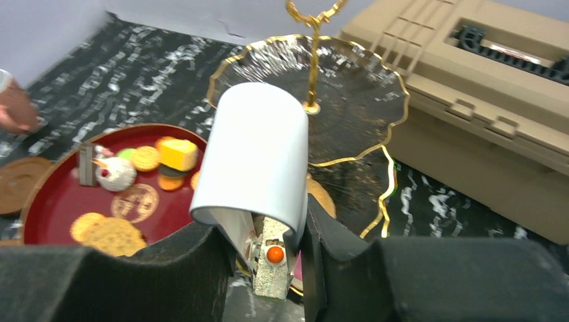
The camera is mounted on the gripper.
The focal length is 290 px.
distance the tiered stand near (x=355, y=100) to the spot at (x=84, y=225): 0.425 m.
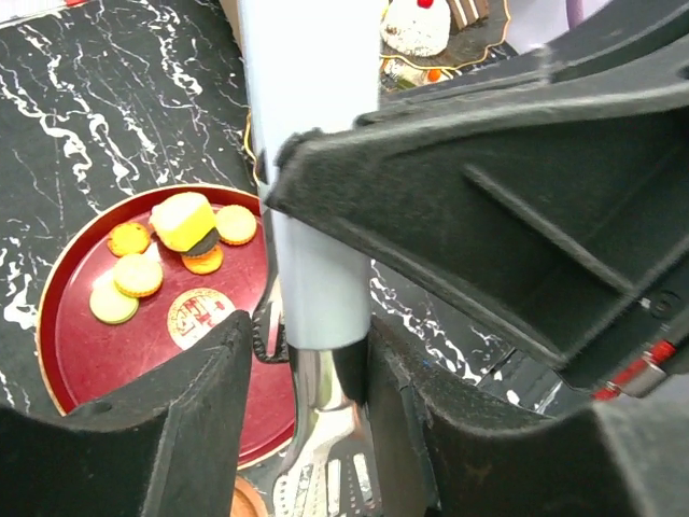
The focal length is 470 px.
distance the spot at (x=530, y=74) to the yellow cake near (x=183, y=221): 0.417 m.
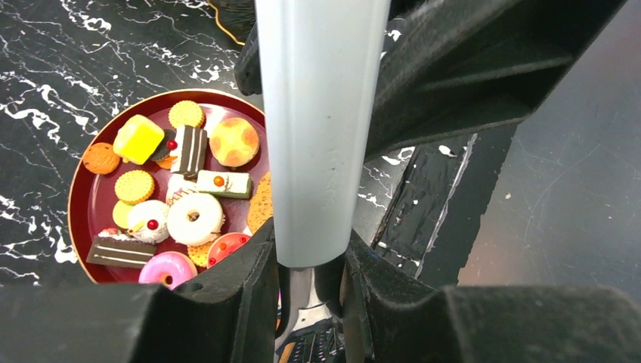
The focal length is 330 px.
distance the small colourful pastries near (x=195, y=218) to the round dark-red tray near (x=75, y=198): 0.160 m.
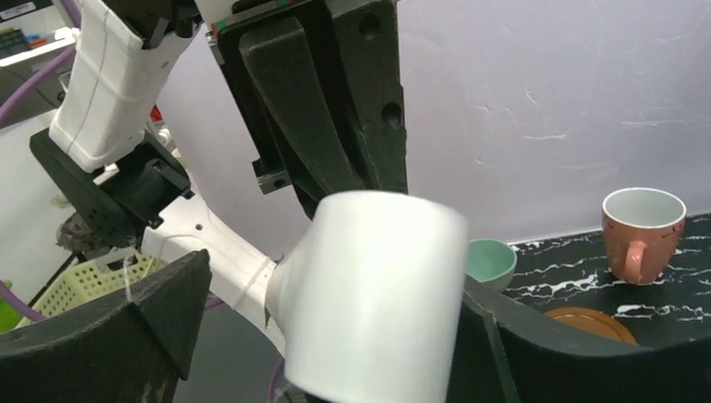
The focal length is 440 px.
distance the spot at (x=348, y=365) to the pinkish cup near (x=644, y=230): 0.524 m.
